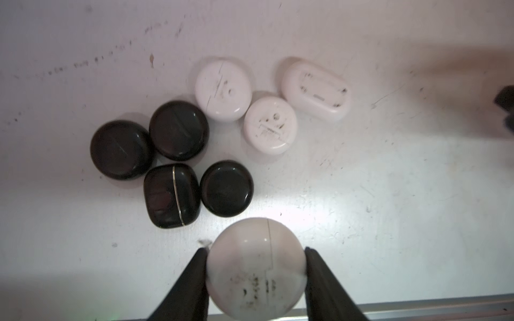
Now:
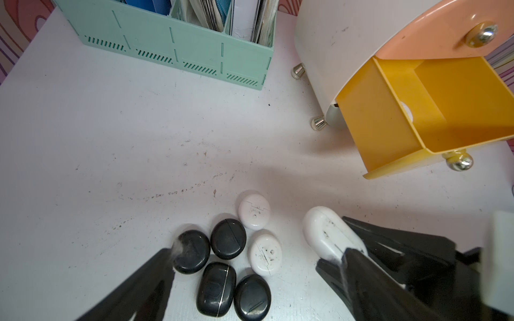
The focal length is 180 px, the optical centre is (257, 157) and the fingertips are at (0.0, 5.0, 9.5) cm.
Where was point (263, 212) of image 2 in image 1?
[236, 88]
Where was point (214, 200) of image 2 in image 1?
[154, 73]
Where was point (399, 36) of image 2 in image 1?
out of view
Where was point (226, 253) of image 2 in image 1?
[173, 151]
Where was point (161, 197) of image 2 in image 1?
[64, 71]
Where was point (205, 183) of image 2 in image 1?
[132, 43]
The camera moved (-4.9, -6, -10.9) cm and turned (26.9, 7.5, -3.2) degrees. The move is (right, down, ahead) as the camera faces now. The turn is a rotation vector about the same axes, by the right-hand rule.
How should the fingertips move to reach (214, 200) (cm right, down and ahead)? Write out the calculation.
In image 1: (154, 73)
Lens distortion: small
Corrected for the turn = (154, 73) rotated by (-26.9, -7.5, 3.2) degrees = (136, 154)
Disparity in x = 136 - 214 = -78 px
Pixels from centre = 136 - 257 = -121 px
Depth = (focal length * move right - pixels from centre * move ahead) / disparity = (180 * (-4.9) - (-121) * (-10.9)) / (-78) = (-882 - 1318.9) / (-78) = -2200.9 / (-78) = 28.2 cm
Right of the camera: about -6.7 cm
Down from the camera: about 6.3 cm
Offset = (right, down, depth) - fingertips = (-6.7, 6.3, 28.2) - (0.0, 5.0, 9.5) = (-6.7, 1.3, 18.7) cm
Between the fingers? no
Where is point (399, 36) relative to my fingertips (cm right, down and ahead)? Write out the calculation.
In image 1: out of view, so can't triangulate
Depth: about 17.8 cm
Right of the camera: about 14.0 cm
Down from the camera: about -11.3 cm
Offset = (right, down, depth) - fingertips = (14.0, -11.3, 17.8) - (0.0, 5.0, 9.5) = (14.0, -16.3, 8.3) cm
Between the fingers? no
